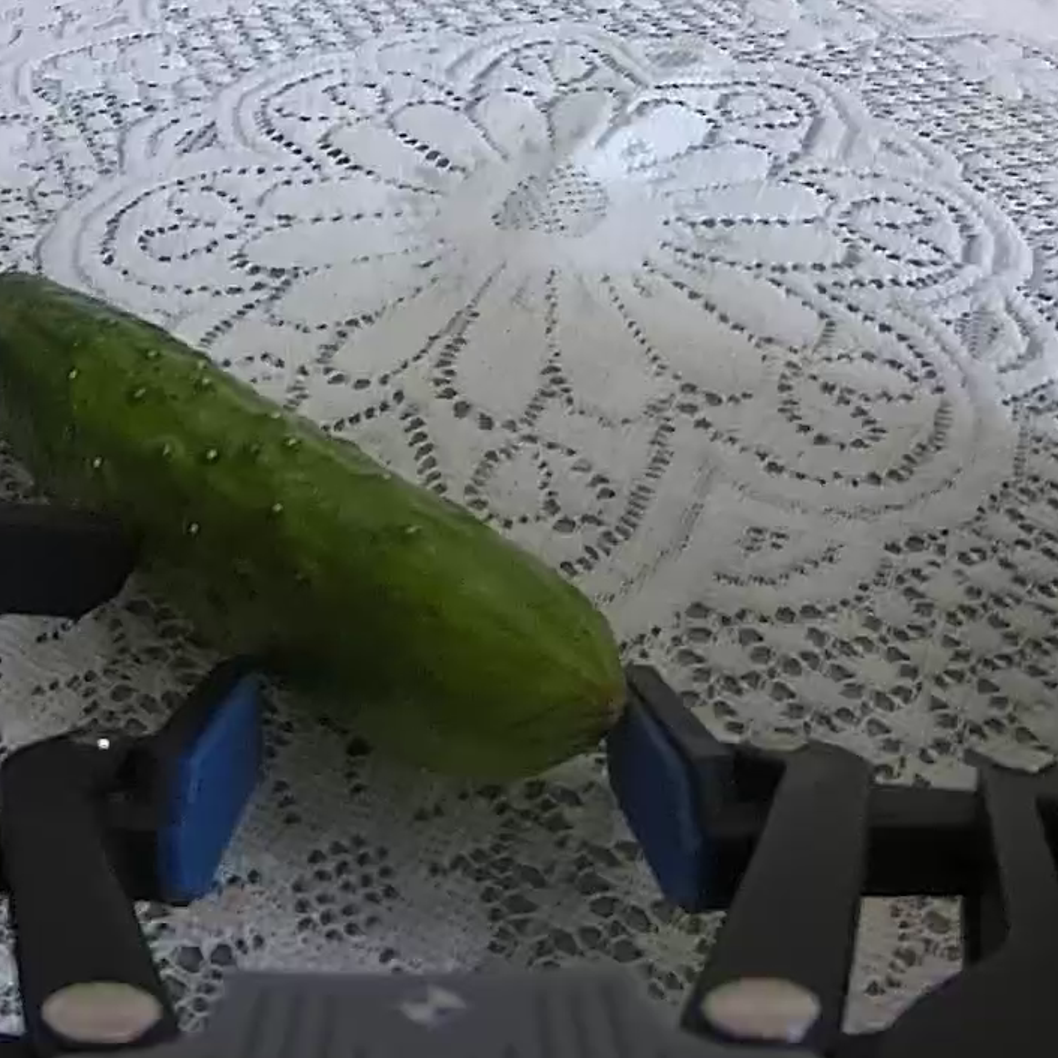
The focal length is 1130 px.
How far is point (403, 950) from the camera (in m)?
0.15
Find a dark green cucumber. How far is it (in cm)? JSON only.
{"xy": [304, 559], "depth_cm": 14.2}
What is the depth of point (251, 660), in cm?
14.5
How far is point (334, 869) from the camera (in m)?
0.16
